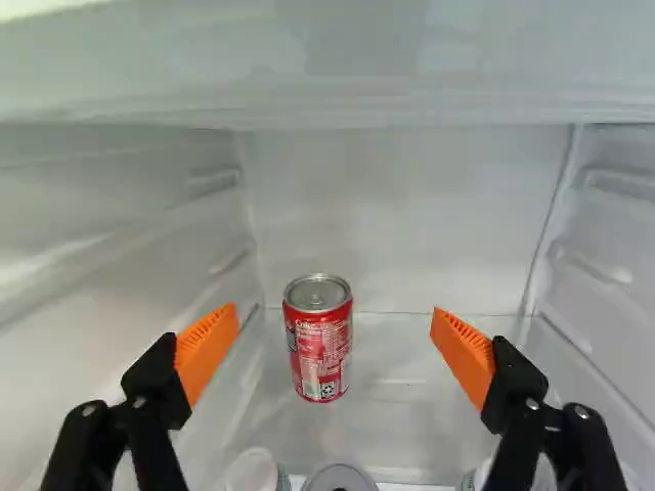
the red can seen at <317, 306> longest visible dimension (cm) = 11.3
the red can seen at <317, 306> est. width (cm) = 5.2
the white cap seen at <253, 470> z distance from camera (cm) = 20.1
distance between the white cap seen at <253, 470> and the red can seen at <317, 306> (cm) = 15.2
